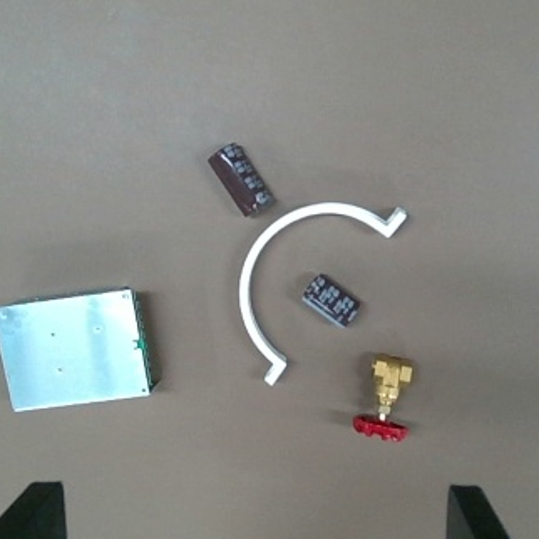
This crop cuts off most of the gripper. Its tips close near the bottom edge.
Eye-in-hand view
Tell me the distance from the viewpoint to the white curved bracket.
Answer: Around 57.3cm
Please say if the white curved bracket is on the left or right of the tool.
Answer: Right
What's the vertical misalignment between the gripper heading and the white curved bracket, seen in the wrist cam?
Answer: Up 6.8cm
